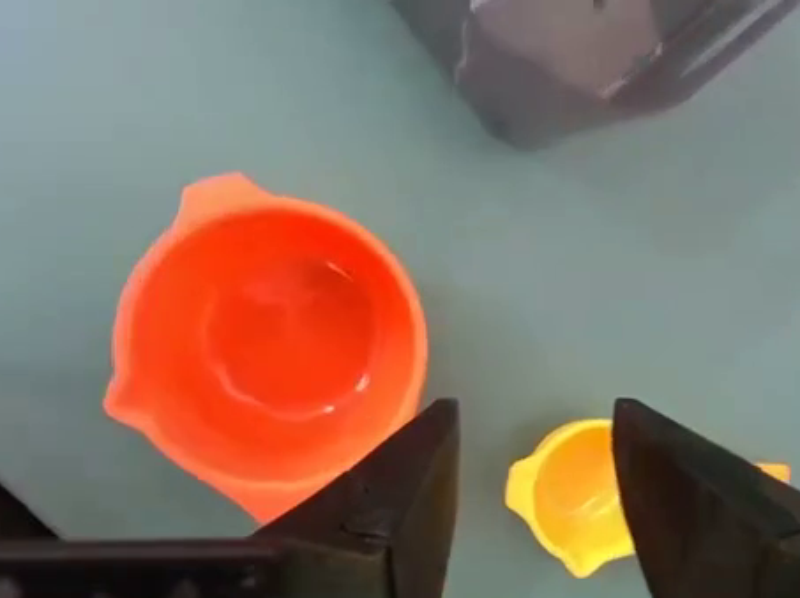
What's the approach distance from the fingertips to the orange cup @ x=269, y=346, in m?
Roughly 0.076 m.

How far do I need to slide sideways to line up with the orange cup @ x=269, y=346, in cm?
Left 8.1 cm.

